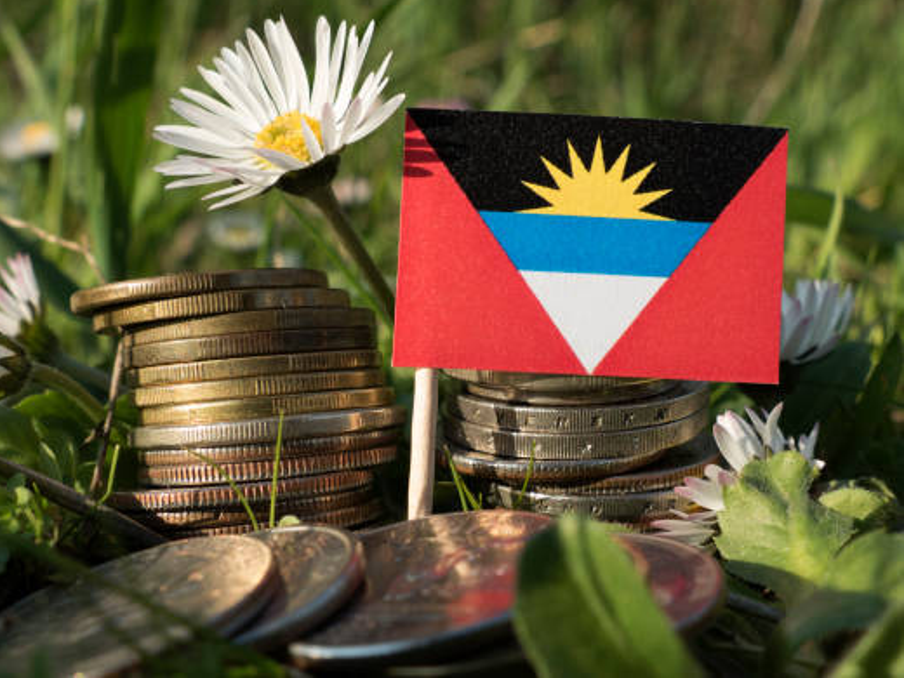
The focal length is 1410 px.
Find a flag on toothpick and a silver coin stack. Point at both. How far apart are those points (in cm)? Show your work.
Flag on toothpick: at (590, 245), depth ≈ 12.6 cm
Silver coin stack: at (576, 440), depth ≈ 12.6 cm
Gap in the image plane ≈ 1.7 cm
Depth gap = 12.6 - 12.6 = 0.0 cm
Total distance = √(gap in the image plane² + depth gap²) = √(1.7² + 0.0²) = 1.7 cm
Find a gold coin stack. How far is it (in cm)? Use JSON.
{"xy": [249, 398], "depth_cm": 12.8}
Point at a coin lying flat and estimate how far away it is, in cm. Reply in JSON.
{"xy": [268, 430], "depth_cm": 12.6}
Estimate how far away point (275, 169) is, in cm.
12.6
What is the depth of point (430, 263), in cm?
12.8
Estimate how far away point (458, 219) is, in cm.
12.7
